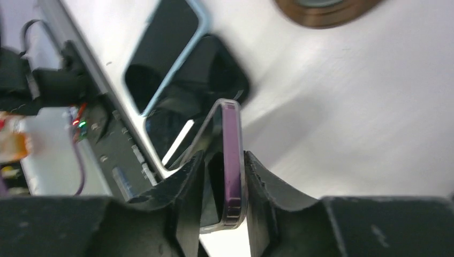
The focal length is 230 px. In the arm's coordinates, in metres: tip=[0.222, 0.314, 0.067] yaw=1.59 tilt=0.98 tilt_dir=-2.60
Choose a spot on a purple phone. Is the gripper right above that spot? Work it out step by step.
Purple phone: pixel (231, 134)
Where the gripper would land: (265, 144)
Error right in the picture ~ 0.015 m, ignoring height (the point only appears left of the landing spot because of the viewpoint)
Error up in the picture ~ 0.016 m
Picture right, in the arm's axes = (cos(yaw), sin(yaw)) = (cos(1.59), sin(1.59)) = (-0.019, 1.000)
Picture up, in the arm's axes = (-sin(yaw), cos(yaw)) = (-1.000, -0.019)
Move = error right * picture right + error up * picture up = 0.015 * (-0.019, 1.000) + 0.016 * (-1.000, -0.019) = (-0.016, 0.015) m
New position = tip + move = (0.222, 0.314) + (-0.016, 0.015) = (0.206, 0.329) m
Distance to move = sqrt((-0.016)**2 + 0.015**2) = 0.022 m
Lined up (within 0.02 m)? 0.022 >= 0.02, so no
